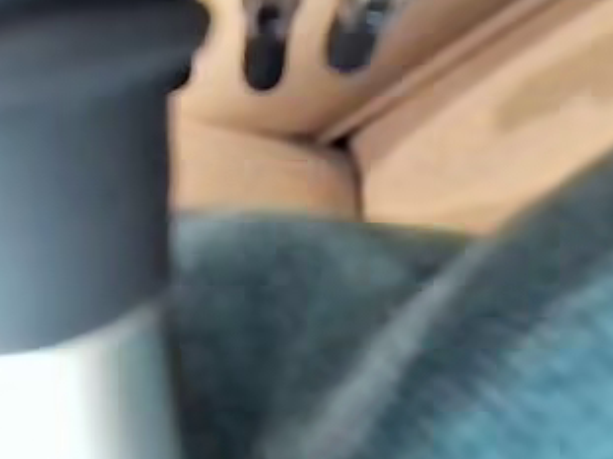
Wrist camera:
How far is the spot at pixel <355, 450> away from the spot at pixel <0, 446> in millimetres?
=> 45
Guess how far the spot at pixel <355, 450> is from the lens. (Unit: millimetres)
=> 81
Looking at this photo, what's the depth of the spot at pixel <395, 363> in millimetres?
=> 82
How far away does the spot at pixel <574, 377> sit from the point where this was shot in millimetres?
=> 72
